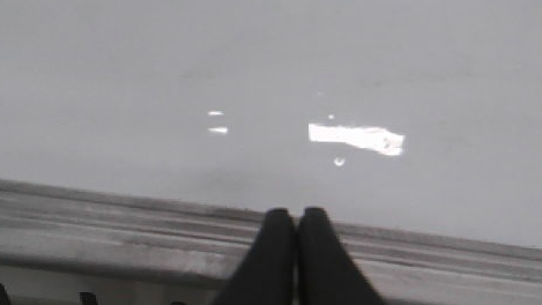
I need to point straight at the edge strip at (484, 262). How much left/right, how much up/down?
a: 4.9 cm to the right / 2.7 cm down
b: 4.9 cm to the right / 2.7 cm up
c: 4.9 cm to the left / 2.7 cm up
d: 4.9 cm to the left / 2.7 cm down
a
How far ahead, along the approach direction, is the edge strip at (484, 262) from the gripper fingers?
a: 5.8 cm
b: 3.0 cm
b
